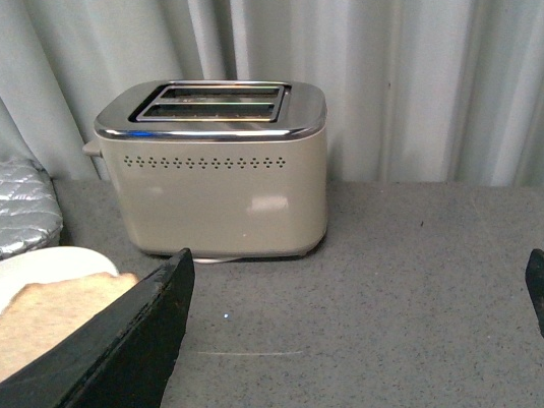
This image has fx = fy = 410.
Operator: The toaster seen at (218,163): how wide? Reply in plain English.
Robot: The physical width of the toaster seen at (218,163) comes out to 238 mm.
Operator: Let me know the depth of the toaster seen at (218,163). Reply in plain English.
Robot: The camera is separated from the toaster seen at (218,163) by 421 mm.
